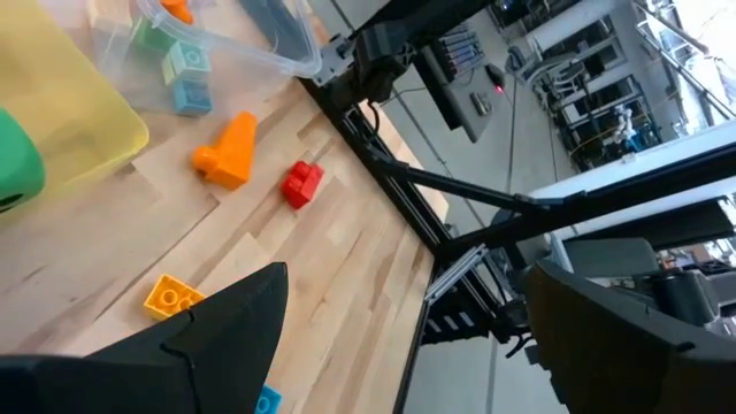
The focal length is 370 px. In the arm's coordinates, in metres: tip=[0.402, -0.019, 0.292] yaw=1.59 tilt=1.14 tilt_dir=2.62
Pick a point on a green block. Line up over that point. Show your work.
Green block: at (21, 165)
Going straight down, the gripper lands at: (88, 373)
Error right in the image: about -0.094 m
Error up in the image: about 0.103 m
Image right, in the arm's axes = (cos(yaw), sin(yaw)) = (cos(1.59), sin(1.59)) = (-0.019, 1.000)
Image up, in the arm's axes = (-sin(yaw), cos(yaw)) = (-1.000, -0.019)
Move = error right * image right + error up * image up = -0.094 * (-0.019, 1.000) + 0.103 * (-1.000, -0.019) = (-0.101, -0.096) m
Target = tip + move = (0.402, -0.019) + (-0.101, -0.096) = (0.301, -0.115) m
Length of the move = sqrt((-0.101)^2 + (-0.096)^2) = 0.139 m
Lined up before the move (within 0.02 m)? 0.139 >= 0.02, so no
